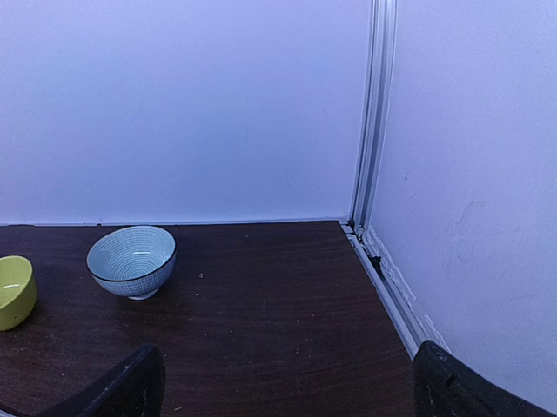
**Does the point at (219, 206) sit beyond the 40in mark from the camera?
(a) Yes
(b) No**
b

**Does the point at (303, 129) sit beyond the 8.4in mark from the camera?
(a) Yes
(b) No**
a

**Does the point at (57, 76) sit beyond the 24in mark from the camera?
(a) Yes
(b) No**
b

**Does the point at (101, 41) sit beyond the 30in mark from the camera?
(a) Yes
(b) No**
b

**Does the point at (397, 44) sit beyond the 22in mark from the camera?
(a) No
(b) Yes**
a

**Does the point at (202, 378) sit beyond the 4.2in mark from the camera?
(a) No
(b) Yes**
b

**From the camera, how far is the point at (519, 222)?
(a) 15.1in
(b) 29.2in
(c) 7.8in
(d) 4.0in**
c

